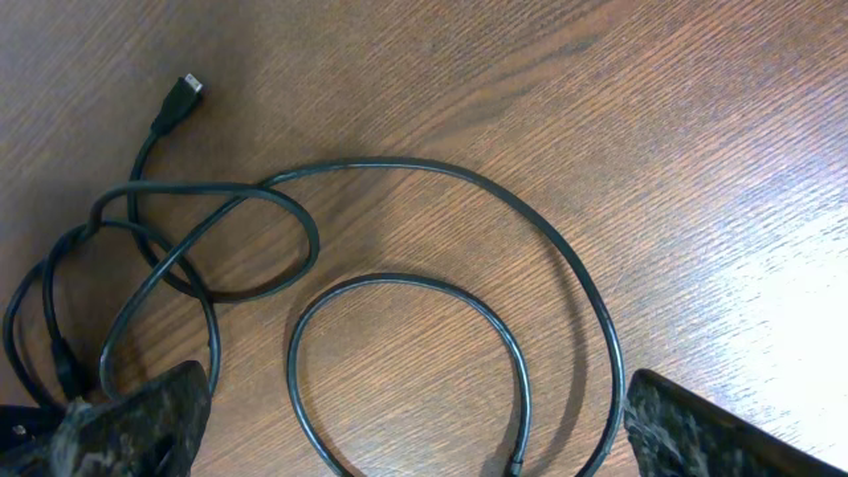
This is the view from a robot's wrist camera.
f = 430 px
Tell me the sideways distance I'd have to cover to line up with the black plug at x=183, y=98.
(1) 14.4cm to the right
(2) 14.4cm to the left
(2)
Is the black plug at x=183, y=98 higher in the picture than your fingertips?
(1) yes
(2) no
(1)
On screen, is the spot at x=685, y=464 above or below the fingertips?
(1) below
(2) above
(1)
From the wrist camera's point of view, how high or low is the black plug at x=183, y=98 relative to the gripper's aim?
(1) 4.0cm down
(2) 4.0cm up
(2)
